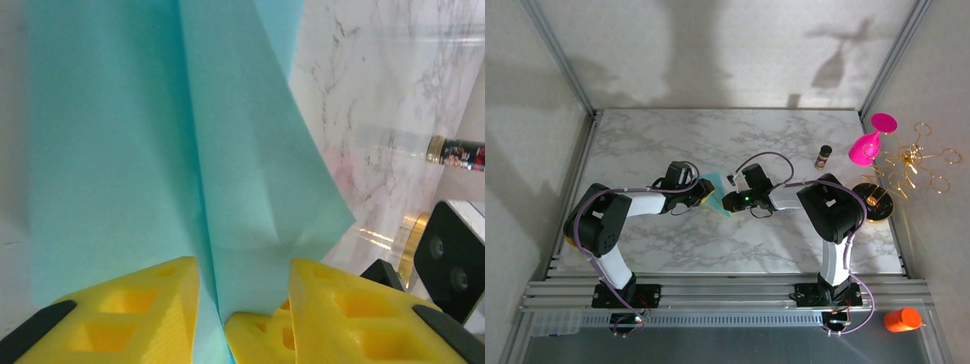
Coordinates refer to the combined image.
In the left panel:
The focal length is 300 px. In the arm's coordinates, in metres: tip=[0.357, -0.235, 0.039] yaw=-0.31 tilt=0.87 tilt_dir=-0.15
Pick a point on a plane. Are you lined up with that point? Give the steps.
Plane: at (114, 151)
Going straight down, the gripper lands at: (188, 240)
Gap right in the picture ≈ -0.022 m
Gap up in the picture ≈ 0.039 m
Picture right, in the arm's axes = (cos(yaw), sin(yaw)) = (cos(-0.31), sin(-0.31)) = (0.952, -0.305)
Picture up, in the arm's axes = (-sin(yaw), cos(yaw)) = (0.305, 0.952)
Move = gap right · picture right + gap up · picture up = -0.022 · (0.952, -0.305) + 0.039 · (0.305, 0.952) = (-0.009, 0.044) m
Target = tip + move = (0.357, -0.235) + (-0.009, 0.044) = (0.348, -0.191) m
Distance to move = √((-0.009)² + 0.044²) = 0.045 m
Lined up (within 0.02 m)? 0.045 ≥ 0.02, so no
